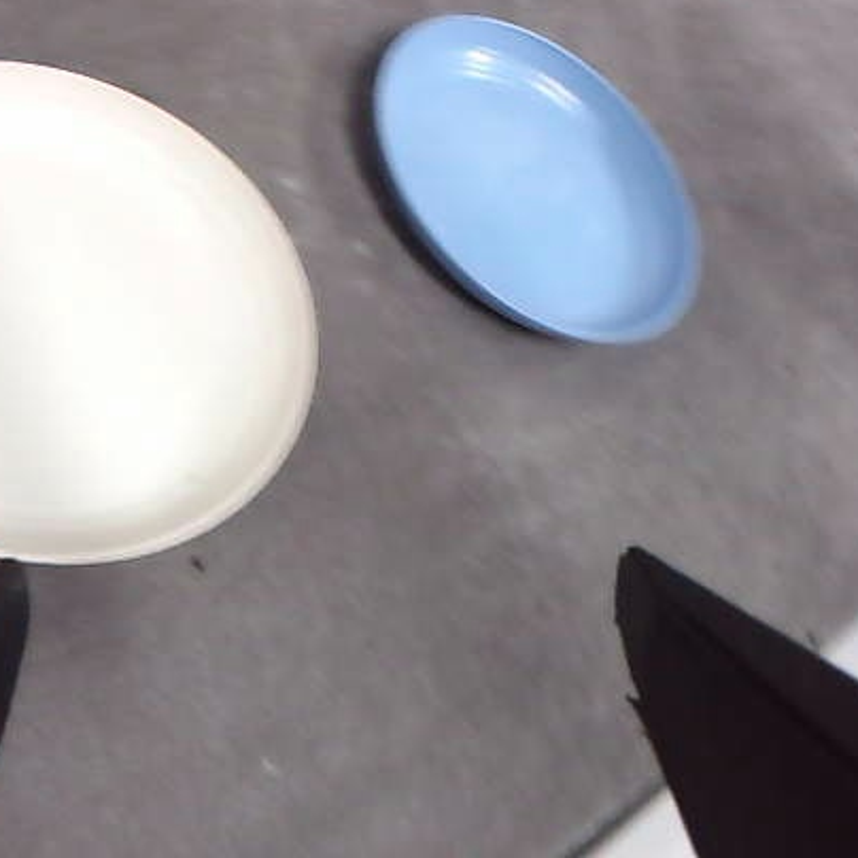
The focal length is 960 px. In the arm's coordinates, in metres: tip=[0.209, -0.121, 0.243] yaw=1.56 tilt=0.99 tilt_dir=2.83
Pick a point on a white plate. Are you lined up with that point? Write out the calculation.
White plate: at (24, 306)
Where the gripper would land if lowered straight down: (34, 813)
Offset right in the picture ~ -0.033 m
Offset up in the picture ~ 0.173 m
Picture right, in the arm's axes = (cos(yaw), sin(yaw)) = (cos(1.56), sin(1.56)) = (0.011, 1.000)
Picture up, in the arm's axes = (-sin(yaw), cos(yaw)) = (-1.000, 0.011)
Move = offset right * picture right + offset up * picture up = -0.033 * (0.011, 1.000) + 0.173 * (-1.000, 0.011) = (-0.173, -0.031) m
Target = tip + move = (0.209, -0.121) + (-0.173, -0.031) = (0.036, -0.152) m
Distance to move = sqrt((-0.173)**2 + (-0.031)**2) = 0.176 m
Lined up (within 0.02 m)? 0.176 >= 0.02, so no
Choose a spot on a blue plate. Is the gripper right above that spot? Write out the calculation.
Blue plate: at (534, 179)
Where the gripper would land if lowered straight down: (34, 813)
Offset right in the picture ~ 0.219 m
Offset up in the picture ~ 0.327 m
Picture right, in the arm's axes = (cos(yaw), sin(yaw)) = (cos(1.56), sin(1.56)) = (0.011, 1.000)
Picture up, in the arm's axes = (-sin(yaw), cos(yaw)) = (-1.000, 0.011)
Move = offset right * picture right + offset up * picture up = 0.219 * (0.011, 1.000) + 0.327 * (-1.000, 0.011) = (-0.325, 0.223) m
Target = tip + move = (0.209, -0.121) + (-0.325, 0.223) = (-0.116, 0.102) m
Distance to move = sqrt((-0.325)**2 + 0.223**2) = 0.394 m
Lined up (within 0.02 m)? 0.394 >= 0.02, so no
